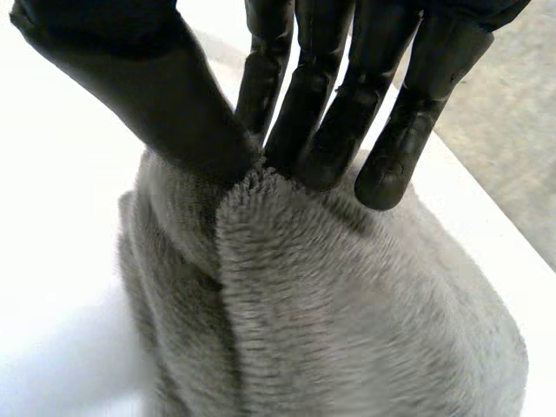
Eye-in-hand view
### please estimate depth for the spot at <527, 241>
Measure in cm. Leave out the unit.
58.3

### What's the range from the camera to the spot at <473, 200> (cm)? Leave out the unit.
57.4

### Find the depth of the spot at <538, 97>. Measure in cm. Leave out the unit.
57.5

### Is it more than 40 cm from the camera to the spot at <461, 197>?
yep

